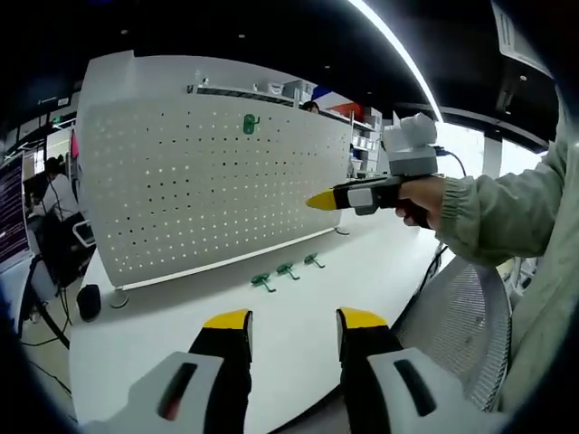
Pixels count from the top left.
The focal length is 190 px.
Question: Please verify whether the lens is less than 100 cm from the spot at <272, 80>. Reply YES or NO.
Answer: NO

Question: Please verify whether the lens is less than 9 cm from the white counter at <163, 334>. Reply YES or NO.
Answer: NO

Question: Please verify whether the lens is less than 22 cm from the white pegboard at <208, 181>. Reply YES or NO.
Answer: NO

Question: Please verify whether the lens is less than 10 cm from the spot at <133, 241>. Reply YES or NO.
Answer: NO

